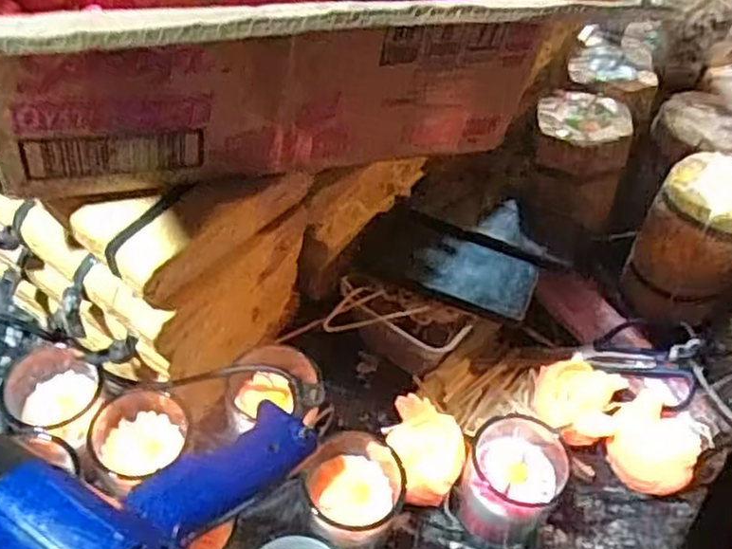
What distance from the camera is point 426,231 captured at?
66.5 cm

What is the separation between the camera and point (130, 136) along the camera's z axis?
43.6 centimetres

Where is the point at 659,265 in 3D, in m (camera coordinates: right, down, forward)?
(0.273, -0.009, 0.696)

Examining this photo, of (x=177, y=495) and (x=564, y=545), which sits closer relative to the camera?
(x=177, y=495)

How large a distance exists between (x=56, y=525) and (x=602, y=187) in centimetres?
54.8

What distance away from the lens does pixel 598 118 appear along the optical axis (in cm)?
69.9

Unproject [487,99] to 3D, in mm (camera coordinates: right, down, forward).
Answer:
(85, -123, 516)

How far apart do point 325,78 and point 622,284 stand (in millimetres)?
442

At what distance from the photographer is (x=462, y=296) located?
2.102ft

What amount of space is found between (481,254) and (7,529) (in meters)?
0.433

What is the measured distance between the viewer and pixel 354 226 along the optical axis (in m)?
0.658

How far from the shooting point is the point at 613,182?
705 mm

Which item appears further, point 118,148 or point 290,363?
point 290,363

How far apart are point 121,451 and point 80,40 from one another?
334 mm

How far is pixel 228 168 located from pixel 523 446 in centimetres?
29.9

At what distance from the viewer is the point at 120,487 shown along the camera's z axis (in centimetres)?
49.6

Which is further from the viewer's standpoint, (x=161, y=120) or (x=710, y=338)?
(x=710, y=338)

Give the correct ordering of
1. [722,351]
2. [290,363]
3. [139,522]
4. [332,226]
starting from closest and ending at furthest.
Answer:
[139,522] → [290,363] → [332,226] → [722,351]

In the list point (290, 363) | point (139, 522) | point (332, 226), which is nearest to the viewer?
point (139, 522)

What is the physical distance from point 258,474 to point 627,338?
0.372 m

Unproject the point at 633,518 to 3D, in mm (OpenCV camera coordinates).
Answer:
(216, 197, 605)

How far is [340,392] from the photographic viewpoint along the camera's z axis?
2.141 ft

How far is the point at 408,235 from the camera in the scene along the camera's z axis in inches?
26.01
